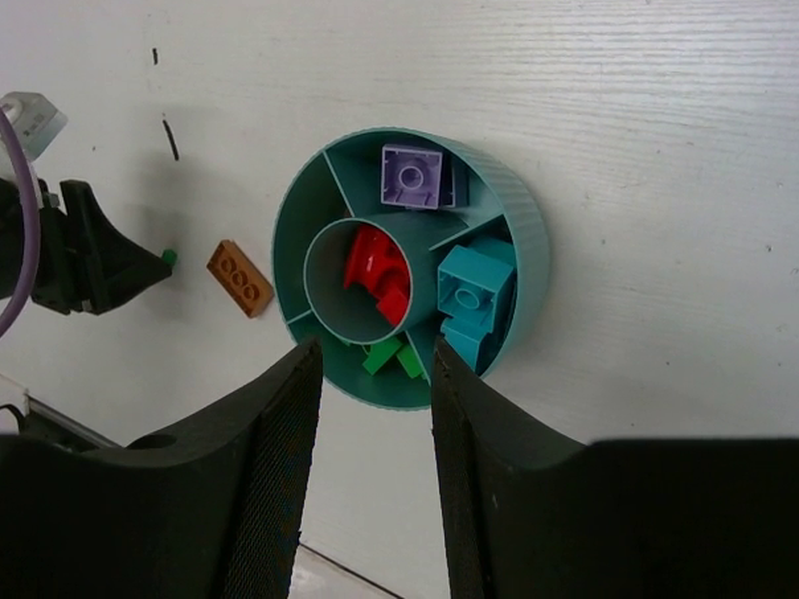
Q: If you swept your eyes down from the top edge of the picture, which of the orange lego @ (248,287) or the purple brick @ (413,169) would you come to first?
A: the purple brick
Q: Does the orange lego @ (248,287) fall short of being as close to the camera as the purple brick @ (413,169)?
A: yes
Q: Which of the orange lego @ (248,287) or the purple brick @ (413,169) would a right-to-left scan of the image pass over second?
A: the orange lego
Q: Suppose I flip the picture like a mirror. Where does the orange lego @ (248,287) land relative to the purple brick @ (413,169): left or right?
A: right
